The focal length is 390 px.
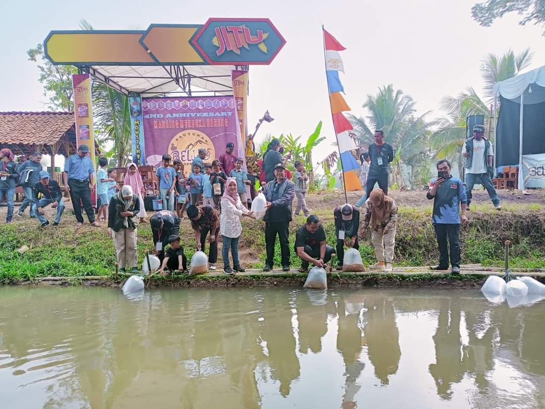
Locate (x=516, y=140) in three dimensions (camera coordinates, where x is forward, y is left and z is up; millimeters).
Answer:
(12766, -7941, 2090)

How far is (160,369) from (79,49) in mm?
9970

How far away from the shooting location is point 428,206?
9656mm

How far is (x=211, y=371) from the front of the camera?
319 cm

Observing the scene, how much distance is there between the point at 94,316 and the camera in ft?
15.8

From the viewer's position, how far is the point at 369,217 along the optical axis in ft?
21.1

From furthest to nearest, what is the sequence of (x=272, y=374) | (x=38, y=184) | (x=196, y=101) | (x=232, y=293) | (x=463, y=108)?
(x=463, y=108)
(x=196, y=101)
(x=38, y=184)
(x=232, y=293)
(x=272, y=374)

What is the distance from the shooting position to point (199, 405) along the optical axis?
2.68 metres

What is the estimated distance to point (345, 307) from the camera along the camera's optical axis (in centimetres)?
500

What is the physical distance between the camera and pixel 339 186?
44.8 meters

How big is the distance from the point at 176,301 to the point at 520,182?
1091cm

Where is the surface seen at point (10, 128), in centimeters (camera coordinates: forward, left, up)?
(1502, 1000, 290)

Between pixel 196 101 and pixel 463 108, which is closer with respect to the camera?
pixel 196 101

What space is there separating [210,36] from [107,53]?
282 centimetres

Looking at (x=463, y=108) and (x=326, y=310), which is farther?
(x=463, y=108)

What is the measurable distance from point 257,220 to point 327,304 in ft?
14.5

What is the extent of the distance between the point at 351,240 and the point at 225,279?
6.93 feet

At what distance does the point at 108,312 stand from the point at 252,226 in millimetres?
4514

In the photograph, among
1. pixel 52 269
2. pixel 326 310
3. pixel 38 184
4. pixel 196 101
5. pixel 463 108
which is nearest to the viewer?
pixel 326 310

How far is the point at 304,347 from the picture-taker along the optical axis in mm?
3664

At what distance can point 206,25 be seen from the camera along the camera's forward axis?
10344 mm

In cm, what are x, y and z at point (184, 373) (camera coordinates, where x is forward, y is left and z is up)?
(316, 70, -136)

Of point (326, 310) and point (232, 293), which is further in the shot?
point (232, 293)
